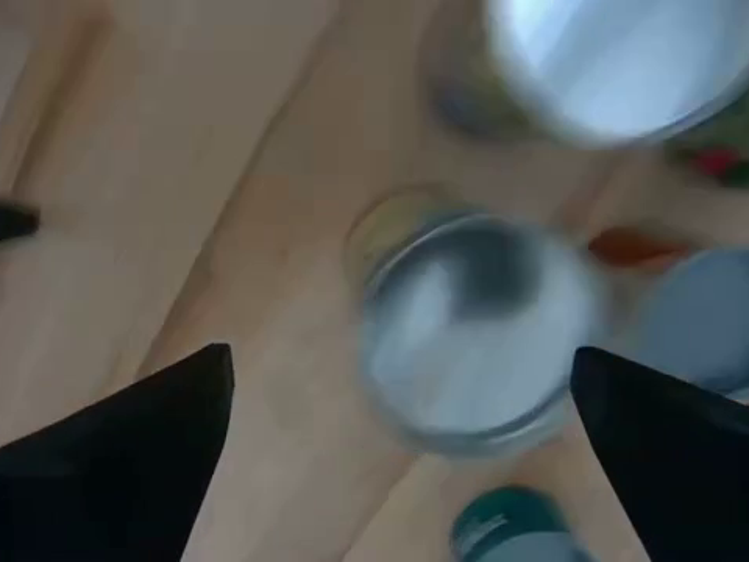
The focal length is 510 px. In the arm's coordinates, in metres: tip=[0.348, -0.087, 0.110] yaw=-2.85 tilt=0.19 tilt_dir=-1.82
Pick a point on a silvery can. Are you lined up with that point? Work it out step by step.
Silvery can: at (472, 337)
Where the gripper would land: (394, 337)
Offset right in the picture ≈ 0.022 m
Offset up in the picture ≈ -0.001 m
Picture right, in the arm's axes = (cos(yaw), sin(yaw)) = (cos(-2.85), sin(-2.85)) = (-0.958, -0.287)
Picture up, in the arm's axes = (-sin(yaw), cos(yaw)) = (0.287, -0.958)
Move = offset right × picture right + offset up × picture up = 0.022 × (-0.958, -0.287) + (-0.001) × (0.287, -0.958) = (-0.021, -0.005) m
New position = tip + move = (0.348, -0.087) + (-0.021, -0.005) = (0.327, -0.092) m
Distance to move = √((-0.021)² + (-0.005)²) = 0.022 m
Lined up (within 0.02 m)? 0.022 ≥ 0.02, so no
